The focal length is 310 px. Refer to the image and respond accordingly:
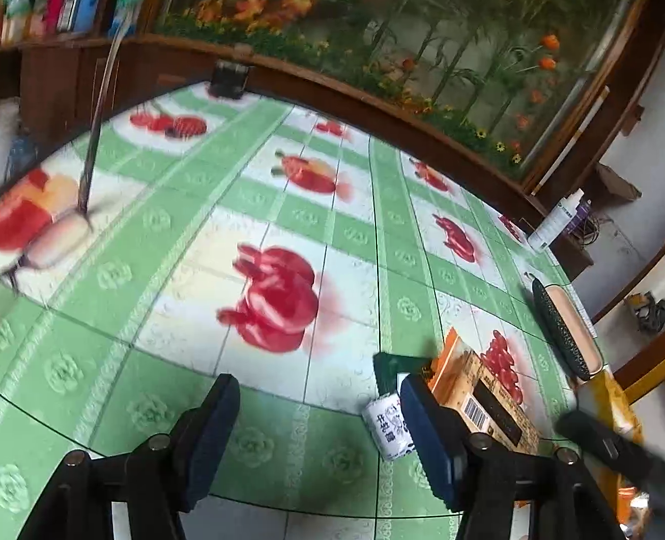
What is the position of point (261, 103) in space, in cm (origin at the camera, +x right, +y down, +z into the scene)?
(-11.6, -28.2, 46.5)

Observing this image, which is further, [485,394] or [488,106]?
[488,106]

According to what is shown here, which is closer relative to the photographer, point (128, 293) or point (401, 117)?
point (128, 293)

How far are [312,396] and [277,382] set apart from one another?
0.068ft

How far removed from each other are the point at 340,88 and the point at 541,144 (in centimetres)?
97.5

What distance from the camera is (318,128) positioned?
46.8cm

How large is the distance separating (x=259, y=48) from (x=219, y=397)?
125.7 cm

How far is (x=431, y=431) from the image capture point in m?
0.083

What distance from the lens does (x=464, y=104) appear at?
1.125 m

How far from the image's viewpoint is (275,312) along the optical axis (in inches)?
7.43

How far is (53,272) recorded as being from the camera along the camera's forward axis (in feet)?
0.437

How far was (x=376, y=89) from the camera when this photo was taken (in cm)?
108.1

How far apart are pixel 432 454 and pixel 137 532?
0.081 metres

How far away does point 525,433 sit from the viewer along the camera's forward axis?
6.75 inches

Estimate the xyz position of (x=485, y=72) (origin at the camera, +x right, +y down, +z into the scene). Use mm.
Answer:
(650, -852, 1018)

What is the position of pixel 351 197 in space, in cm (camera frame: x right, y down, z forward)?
(2.1, -8.0, 33.8)

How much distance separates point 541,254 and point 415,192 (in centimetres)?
37.6

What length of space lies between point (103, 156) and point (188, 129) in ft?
0.376

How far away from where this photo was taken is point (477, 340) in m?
0.257

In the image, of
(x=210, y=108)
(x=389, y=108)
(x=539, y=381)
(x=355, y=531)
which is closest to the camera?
(x=355, y=531)

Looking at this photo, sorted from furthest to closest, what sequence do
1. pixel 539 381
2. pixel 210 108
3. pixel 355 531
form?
1. pixel 210 108
2. pixel 539 381
3. pixel 355 531

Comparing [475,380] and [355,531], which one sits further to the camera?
[475,380]

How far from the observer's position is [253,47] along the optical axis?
940 mm
